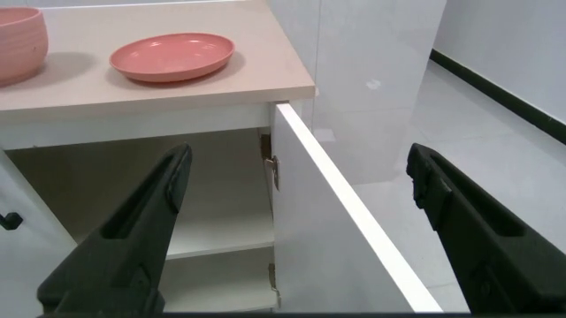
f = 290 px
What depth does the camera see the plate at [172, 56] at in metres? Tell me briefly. The plate at [172, 56] is at a depth of 0.441 meters.
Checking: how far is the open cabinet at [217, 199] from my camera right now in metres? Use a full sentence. The open cabinet at [217, 199] has a depth from the camera of 0.680 meters.
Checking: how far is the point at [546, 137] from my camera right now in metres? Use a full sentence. The range from the camera to the point at [546, 137] is 1.409 meters.
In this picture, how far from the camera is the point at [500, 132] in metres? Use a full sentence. The point at [500, 132] lies at roughly 1.445 meters from the camera.
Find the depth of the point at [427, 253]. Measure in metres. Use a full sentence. The distance from the camera to the point at [427, 253] is 0.979 meters.
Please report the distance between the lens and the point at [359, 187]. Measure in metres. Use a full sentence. Relative to the camera, the point at [359, 187] sits at a depth of 1.186 meters.
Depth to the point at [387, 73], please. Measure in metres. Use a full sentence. The point at [387, 73] has a depth from the camera of 1.023 meters.
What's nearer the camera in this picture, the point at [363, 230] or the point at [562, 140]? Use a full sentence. For the point at [363, 230] versus the point at [562, 140], closer to the camera is the point at [363, 230].
